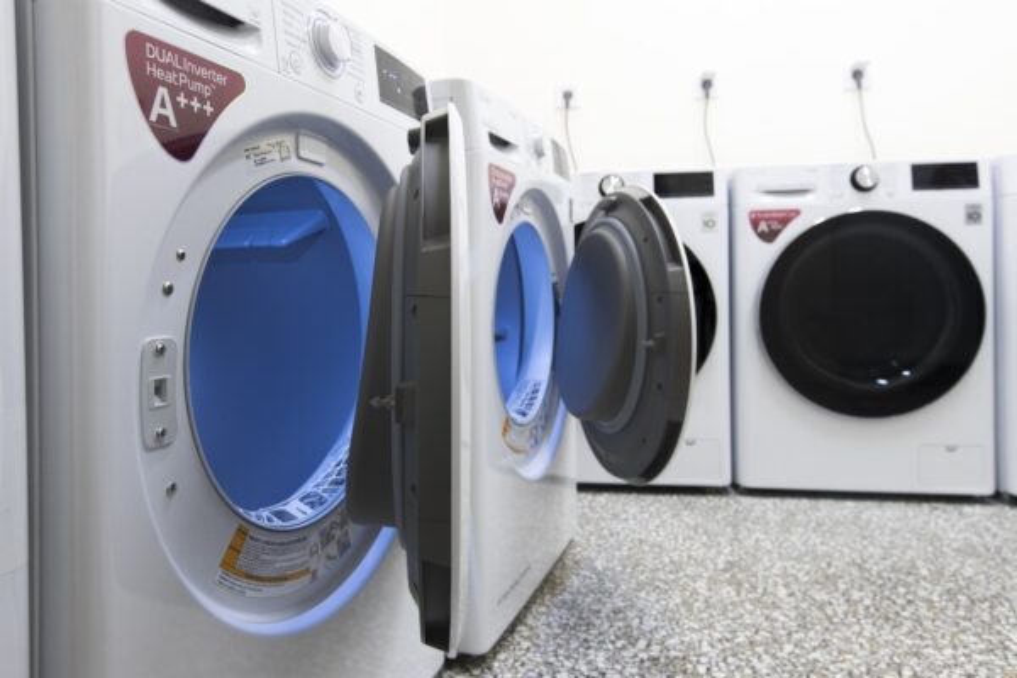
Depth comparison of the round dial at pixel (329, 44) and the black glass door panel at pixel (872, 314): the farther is the black glass door panel.
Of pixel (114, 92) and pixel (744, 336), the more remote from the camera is pixel (744, 336).
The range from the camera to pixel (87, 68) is 61.9 centimetres.
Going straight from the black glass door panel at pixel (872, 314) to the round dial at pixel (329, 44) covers 145.9 centimetres.
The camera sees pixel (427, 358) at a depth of 72.7 centimetres.
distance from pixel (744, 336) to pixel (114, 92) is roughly 159.2 centimetres
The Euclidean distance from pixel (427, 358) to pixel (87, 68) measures 35.2 centimetres.
